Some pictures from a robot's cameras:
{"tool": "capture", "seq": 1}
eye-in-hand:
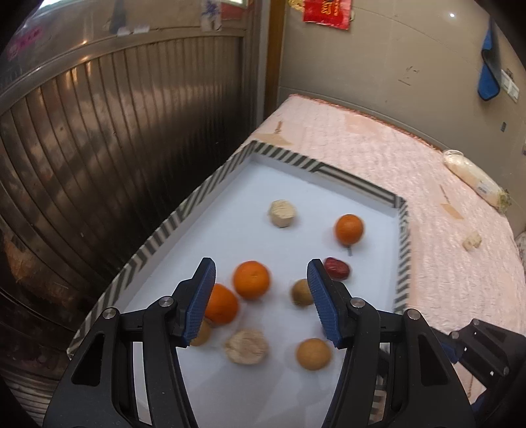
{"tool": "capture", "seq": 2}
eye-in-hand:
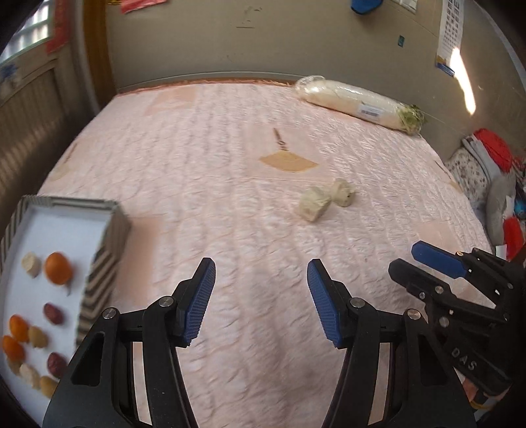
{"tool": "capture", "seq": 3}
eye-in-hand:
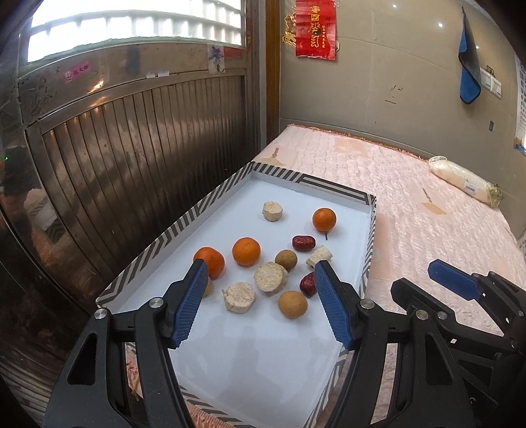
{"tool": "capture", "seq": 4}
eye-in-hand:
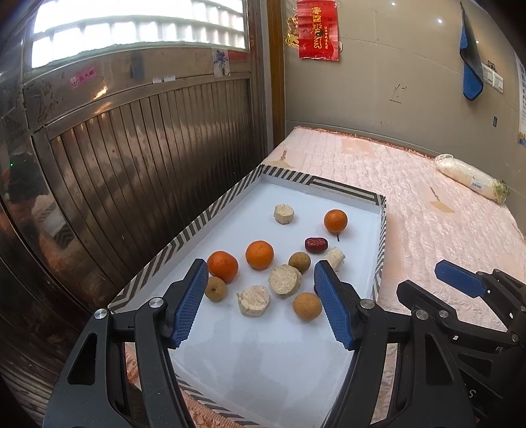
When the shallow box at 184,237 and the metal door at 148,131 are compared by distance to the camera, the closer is the shallow box.
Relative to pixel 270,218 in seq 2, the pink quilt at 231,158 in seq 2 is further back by 2.0 inches.
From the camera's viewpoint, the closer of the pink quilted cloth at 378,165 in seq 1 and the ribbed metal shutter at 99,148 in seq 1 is the ribbed metal shutter.
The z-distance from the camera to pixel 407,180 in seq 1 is 11.9 inches.
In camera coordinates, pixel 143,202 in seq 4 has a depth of 13.0 inches.
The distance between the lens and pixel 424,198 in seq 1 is 10.8 inches.
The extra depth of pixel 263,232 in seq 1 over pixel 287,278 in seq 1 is 1.3 inches.
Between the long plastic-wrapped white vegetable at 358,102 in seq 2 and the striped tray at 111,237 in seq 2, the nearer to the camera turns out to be the striped tray.
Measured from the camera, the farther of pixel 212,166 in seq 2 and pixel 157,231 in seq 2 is pixel 212,166 in seq 2.
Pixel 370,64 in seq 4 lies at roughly 20.8 inches from the camera.
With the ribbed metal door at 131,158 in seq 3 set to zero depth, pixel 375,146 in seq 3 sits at 10.5 inches.
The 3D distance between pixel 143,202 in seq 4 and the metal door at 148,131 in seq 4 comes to 5.1 inches.
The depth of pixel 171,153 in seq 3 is 15.4 inches.
